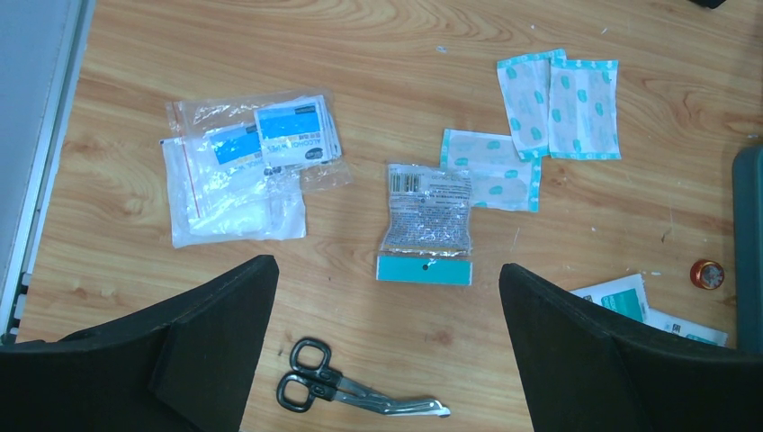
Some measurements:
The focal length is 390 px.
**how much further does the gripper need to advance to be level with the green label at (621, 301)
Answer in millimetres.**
About 81 millimetres

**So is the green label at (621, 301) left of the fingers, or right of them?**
Right

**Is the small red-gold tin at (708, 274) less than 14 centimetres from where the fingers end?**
No

